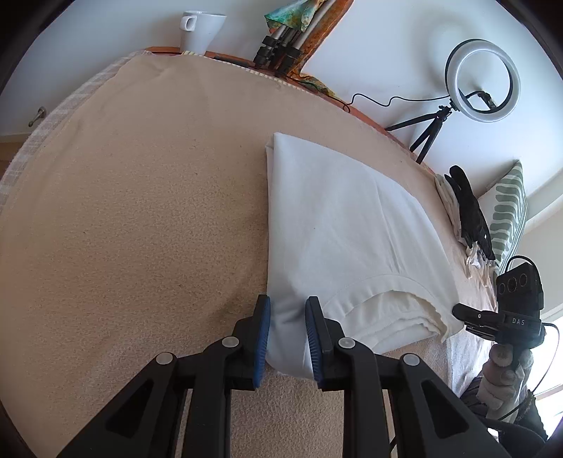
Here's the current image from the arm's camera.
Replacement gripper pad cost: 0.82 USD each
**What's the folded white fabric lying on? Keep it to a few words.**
a table with a tan cover

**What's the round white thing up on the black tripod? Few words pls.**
a ring light

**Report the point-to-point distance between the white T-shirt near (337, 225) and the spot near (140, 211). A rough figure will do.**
~6 inches

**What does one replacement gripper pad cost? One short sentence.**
One replacement gripper pad costs 0.82 USD.

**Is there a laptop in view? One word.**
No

